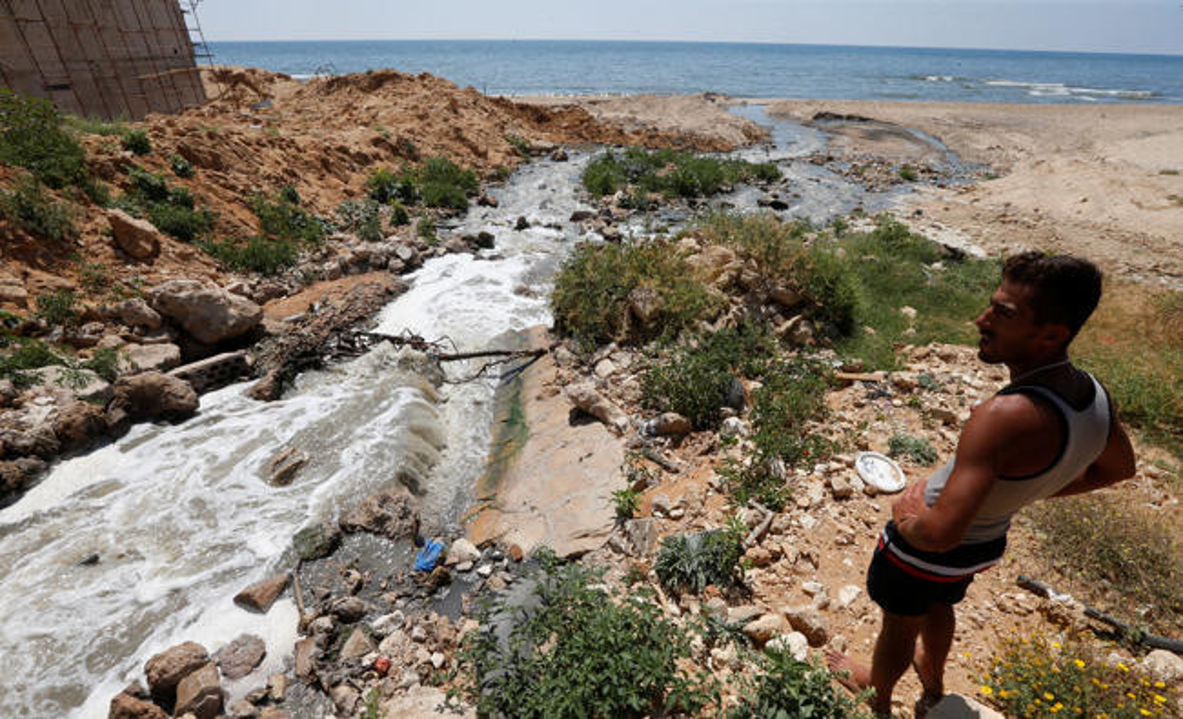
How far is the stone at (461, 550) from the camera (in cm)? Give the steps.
Opposite edges: (446, 553), (480, 553)
True size ≈ 32.9 cm
Size in the image = 480 - 446 = 34 px
Focal length ≈ 510 px
Distance from the camera = focal length · true size / size in the image = 510 · 32.9 / 34 = 493.5 cm
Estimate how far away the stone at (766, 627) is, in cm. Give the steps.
Opposite edges: (747, 637), (785, 617)
True size ≈ 28.3 cm
Size in the image = √((785 - 747)² + (637 - 617)²) = 43 px
Distance from the camera = focal length · true size / size in the image = 510 · 28.3 / 43 = 335.7 cm
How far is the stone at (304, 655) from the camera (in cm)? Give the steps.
Opposite edges: (308, 637), (302, 678)
True size ≈ 33.3 cm
Size in the image = √((308 - 302)² + (678 - 637)²) = 41 px
Distance from the camera = focal length · true size / size in the image = 510 · 33.3 / 41 = 414.2 cm
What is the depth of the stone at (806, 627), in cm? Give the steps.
Opposite edges: (788, 608), (827, 642)
True size ≈ 35.0 cm
Size in the image = √((827 - 788)² + (642 - 608)²) = 52 px
Distance from the camera = focal length · true size / size in the image = 510 · 35.0 / 52 = 343.3 cm
